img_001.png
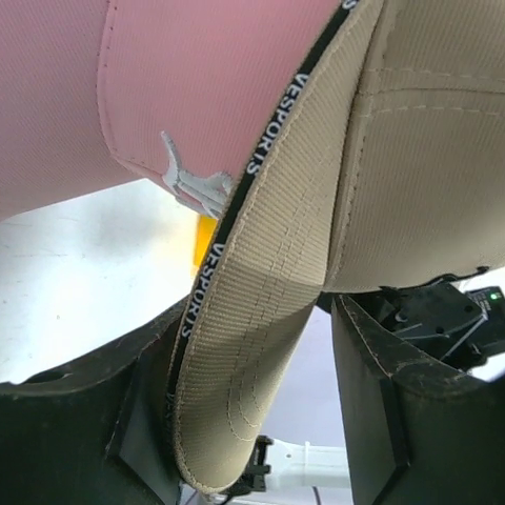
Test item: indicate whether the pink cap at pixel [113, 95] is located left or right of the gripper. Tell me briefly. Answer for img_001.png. It's left for the pink cap at pixel [113, 95].
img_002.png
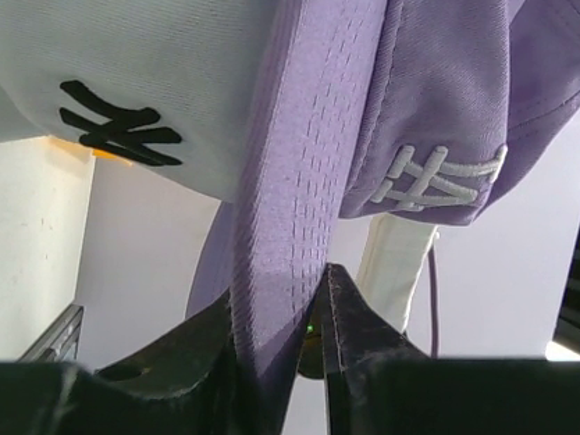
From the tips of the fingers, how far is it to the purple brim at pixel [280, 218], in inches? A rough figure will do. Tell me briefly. The purple brim at pixel [280, 218] is 2 in away.
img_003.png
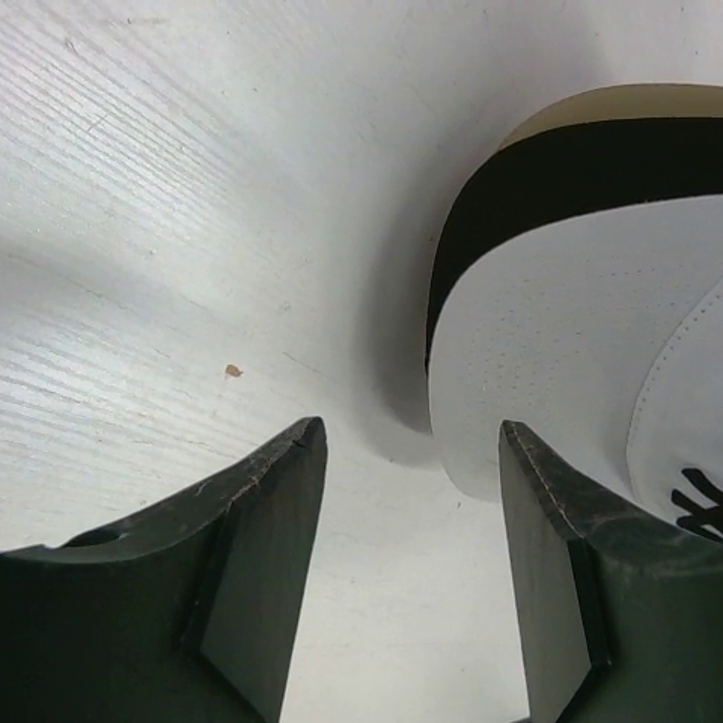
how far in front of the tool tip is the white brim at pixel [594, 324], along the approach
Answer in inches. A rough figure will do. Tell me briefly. Still 2 in.
